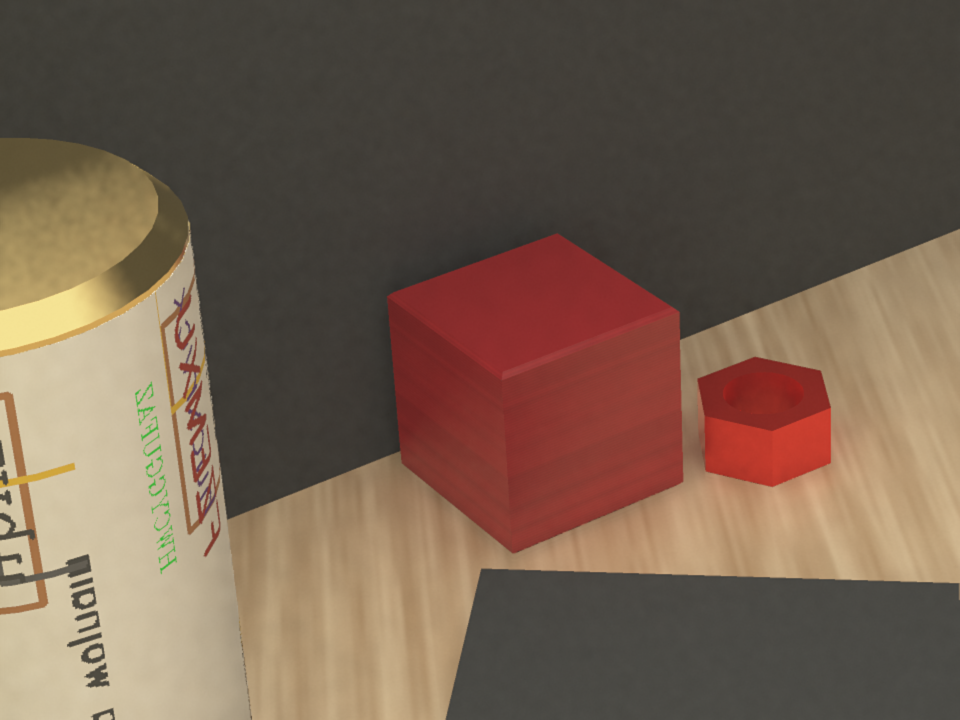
| the cube at (x=537, y=390) distance from lens (mm) | 519 |
| Euclidean distance the nut at (x=764, y=421) to the cube at (x=537, y=390) (mm) | 54 |
| Euclidean distance pixel (x=57, y=560) to pixel (x=779, y=410) (mm) | 211 |
| farther from viewpoint the nut at (x=764, y=421) vs pixel (x=102, y=600) | nut at (x=764, y=421) |
| pixel (x=779, y=410) camera distance (mm) | 566 |
| camera-to-pixel (x=559, y=599) distance (mm) | 516 |
| which nearer pixel (x=656, y=674) or pixel (x=57, y=560) | pixel (x=57, y=560) |
